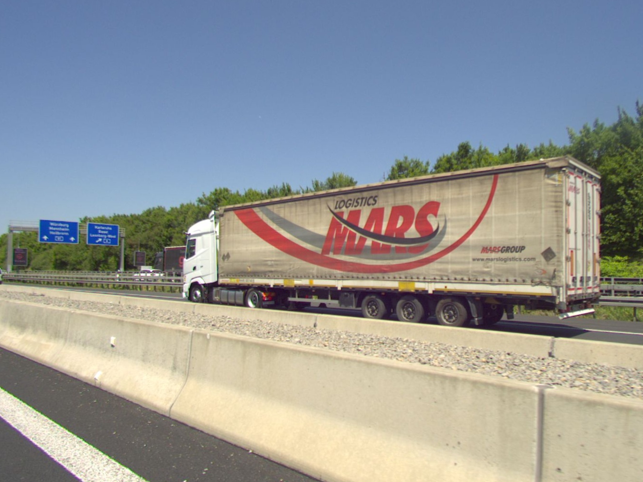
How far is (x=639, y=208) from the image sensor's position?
9025 millimetres

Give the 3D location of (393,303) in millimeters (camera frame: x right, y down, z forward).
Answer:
(2030, 1714, 13229)

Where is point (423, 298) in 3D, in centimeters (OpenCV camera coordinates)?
(289, 157, 1323)

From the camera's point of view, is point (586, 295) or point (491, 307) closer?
point (586, 295)

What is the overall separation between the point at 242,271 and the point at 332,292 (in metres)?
4.84

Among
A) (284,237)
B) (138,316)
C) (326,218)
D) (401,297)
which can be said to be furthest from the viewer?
(284,237)

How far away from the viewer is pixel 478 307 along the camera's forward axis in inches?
452

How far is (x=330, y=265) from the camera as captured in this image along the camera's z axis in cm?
1507

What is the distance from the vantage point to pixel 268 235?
17.3 metres

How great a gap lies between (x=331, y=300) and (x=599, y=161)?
1289 inches

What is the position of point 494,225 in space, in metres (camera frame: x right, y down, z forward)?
(4.16, -0.37, 11.18)

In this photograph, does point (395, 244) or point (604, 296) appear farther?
point (395, 244)

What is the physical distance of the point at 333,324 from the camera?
1428cm

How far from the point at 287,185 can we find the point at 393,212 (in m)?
58.5

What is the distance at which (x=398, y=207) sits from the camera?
43.7 feet

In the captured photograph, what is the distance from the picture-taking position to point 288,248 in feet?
54.1

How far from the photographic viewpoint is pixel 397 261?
1319 centimetres

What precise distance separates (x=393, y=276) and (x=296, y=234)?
4.30m

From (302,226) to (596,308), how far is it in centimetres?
919

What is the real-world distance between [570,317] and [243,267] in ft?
37.9

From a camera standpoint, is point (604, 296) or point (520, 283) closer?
point (604, 296)

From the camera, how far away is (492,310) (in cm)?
1175

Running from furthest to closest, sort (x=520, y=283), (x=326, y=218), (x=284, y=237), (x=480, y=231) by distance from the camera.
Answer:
1. (x=284, y=237)
2. (x=326, y=218)
3. (x=480, y=231)
4. (x=520, y=283)
